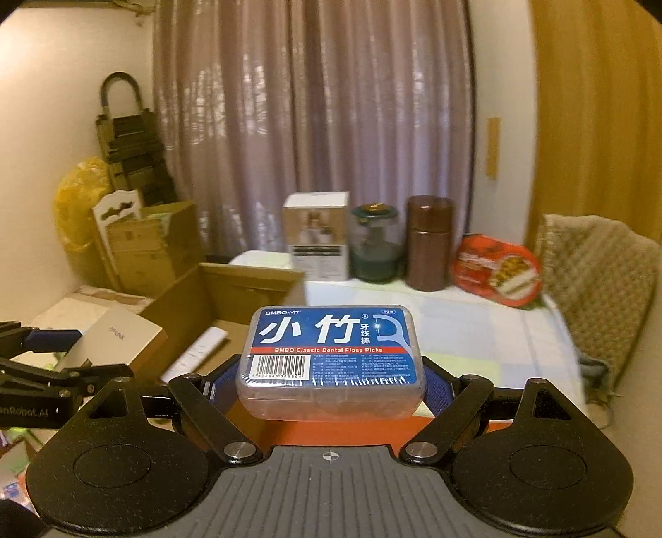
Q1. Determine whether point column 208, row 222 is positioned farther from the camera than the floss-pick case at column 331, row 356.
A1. Yep.

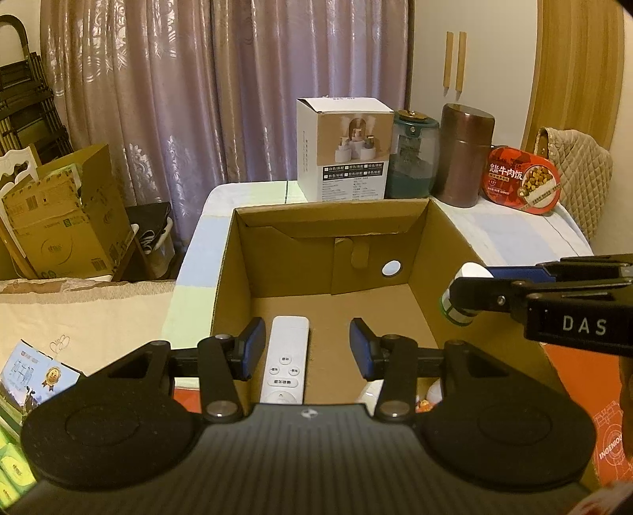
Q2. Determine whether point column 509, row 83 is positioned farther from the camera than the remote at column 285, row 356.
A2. Yep.

